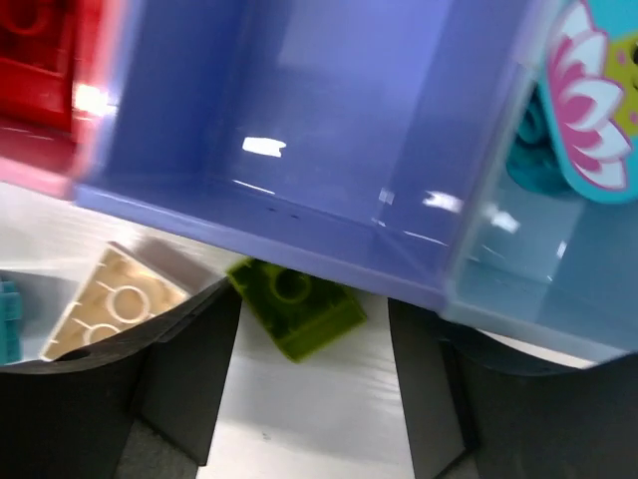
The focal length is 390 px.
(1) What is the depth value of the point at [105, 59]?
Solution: around 7.1 cm
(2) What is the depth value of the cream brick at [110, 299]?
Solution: around 13.0 cm
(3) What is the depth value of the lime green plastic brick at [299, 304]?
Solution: around 13.9 cm
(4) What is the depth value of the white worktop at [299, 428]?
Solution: around 16.2 cm
